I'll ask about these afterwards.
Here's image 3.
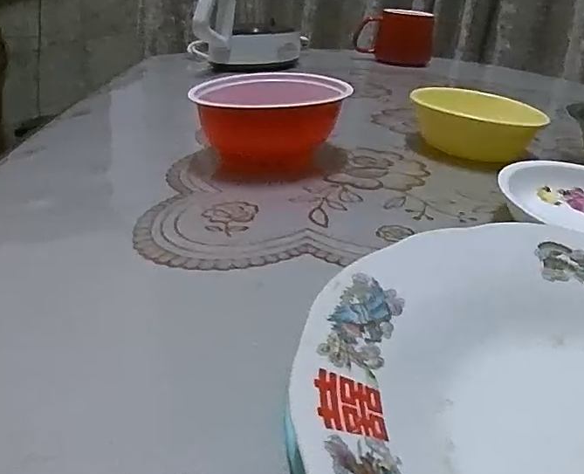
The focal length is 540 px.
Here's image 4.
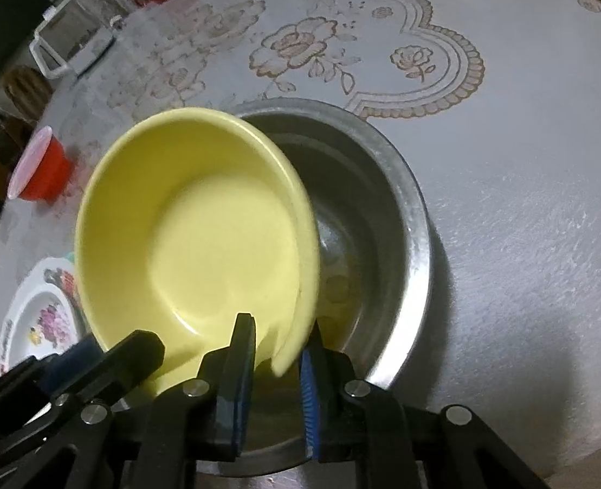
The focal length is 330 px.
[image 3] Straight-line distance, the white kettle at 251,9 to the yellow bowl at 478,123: 1710 mm.
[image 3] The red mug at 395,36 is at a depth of 792 mm.
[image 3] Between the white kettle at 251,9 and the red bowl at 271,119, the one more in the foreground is the red bowl.
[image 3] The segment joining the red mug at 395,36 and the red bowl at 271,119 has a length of 530 mm.
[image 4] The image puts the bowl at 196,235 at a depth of 153 mm.
